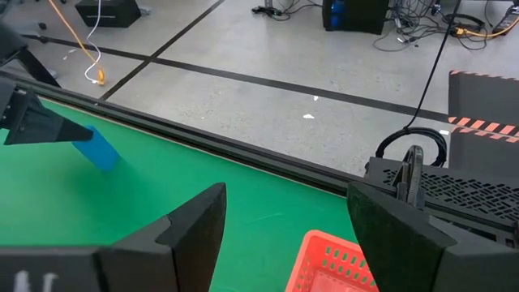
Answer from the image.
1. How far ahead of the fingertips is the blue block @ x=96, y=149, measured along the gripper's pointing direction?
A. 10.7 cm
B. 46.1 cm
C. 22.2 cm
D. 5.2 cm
C
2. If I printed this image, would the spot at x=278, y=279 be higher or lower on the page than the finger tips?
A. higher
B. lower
B
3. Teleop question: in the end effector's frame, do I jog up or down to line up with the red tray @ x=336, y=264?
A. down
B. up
A
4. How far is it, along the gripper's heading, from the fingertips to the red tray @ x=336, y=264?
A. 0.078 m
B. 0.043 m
A
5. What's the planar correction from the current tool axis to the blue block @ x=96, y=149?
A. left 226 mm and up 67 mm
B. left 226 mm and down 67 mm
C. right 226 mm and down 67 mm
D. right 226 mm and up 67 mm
B
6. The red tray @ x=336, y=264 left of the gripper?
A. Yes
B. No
B
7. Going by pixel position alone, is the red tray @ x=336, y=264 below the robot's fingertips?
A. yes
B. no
A
